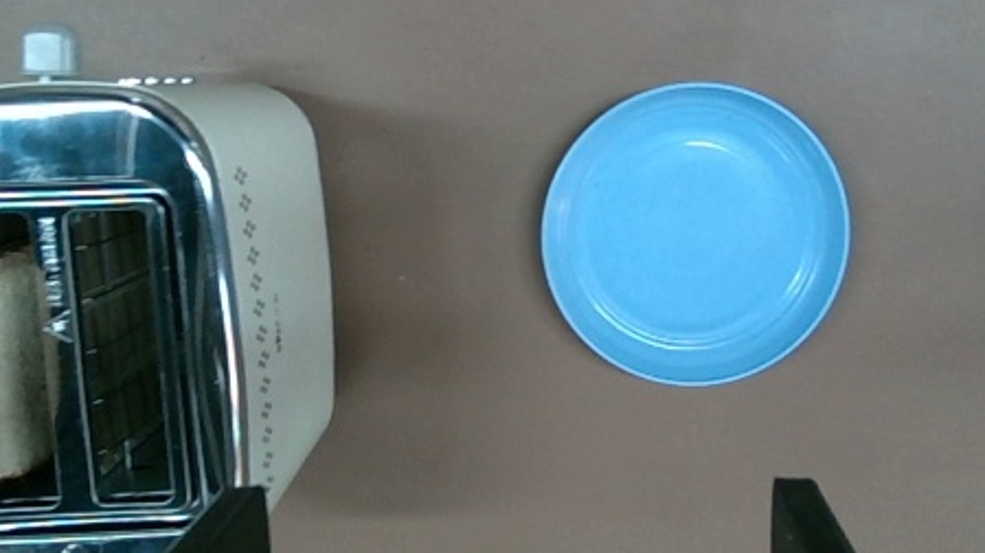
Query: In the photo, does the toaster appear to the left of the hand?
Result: Yes
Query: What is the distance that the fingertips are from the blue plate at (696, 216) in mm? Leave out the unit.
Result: 408
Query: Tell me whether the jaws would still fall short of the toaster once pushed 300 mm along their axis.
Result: No
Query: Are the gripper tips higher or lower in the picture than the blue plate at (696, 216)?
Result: Lower
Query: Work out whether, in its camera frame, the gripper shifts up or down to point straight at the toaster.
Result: up
